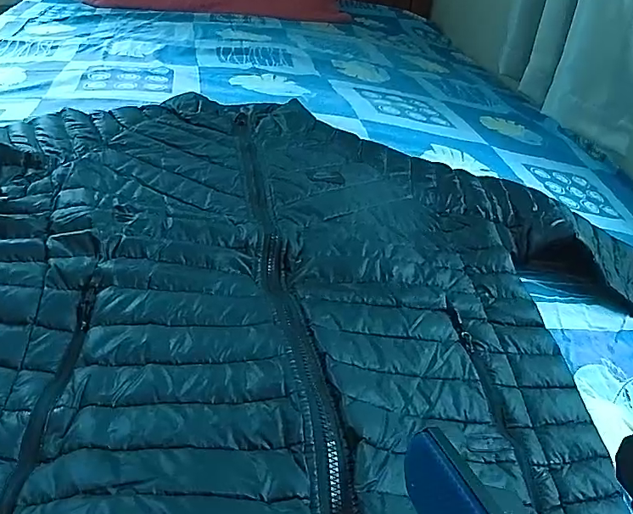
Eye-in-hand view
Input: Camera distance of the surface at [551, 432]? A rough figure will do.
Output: 0.37 meters
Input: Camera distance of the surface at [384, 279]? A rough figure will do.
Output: 0.47 meters
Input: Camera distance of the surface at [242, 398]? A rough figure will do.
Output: 0.30 meters
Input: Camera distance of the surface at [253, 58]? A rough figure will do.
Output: 1.02 meters
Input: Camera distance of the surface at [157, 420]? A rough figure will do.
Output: 0.28 meters
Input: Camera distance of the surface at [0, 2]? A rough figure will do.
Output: 1.65 meters
